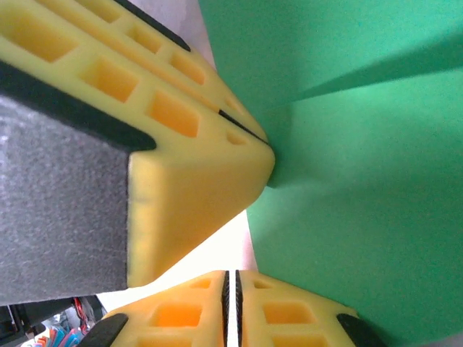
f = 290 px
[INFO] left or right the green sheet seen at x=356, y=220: right
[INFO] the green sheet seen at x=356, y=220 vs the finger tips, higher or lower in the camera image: higher
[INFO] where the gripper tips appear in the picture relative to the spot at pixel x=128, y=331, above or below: above
